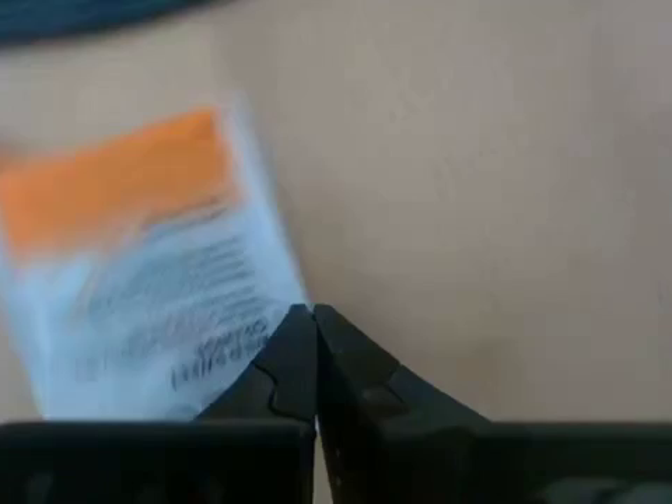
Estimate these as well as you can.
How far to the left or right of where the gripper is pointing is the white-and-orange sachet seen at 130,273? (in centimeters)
Left by 4.5 cm

